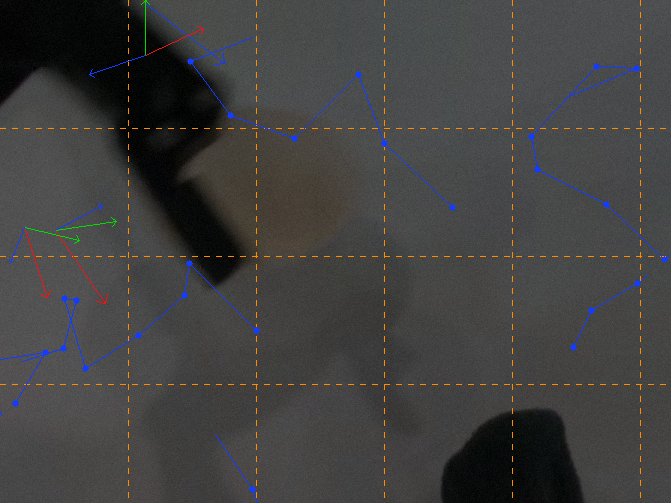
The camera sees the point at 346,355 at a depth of 27.4 centimetres.
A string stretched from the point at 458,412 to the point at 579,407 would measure 4.9 centimetres.
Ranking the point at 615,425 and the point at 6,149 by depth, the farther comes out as the point at 6,149.
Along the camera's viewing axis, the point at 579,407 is 26.0 centimetres out.
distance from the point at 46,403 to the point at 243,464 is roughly 8.9 centimetres
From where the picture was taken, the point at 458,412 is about 26.0 centimetres away.
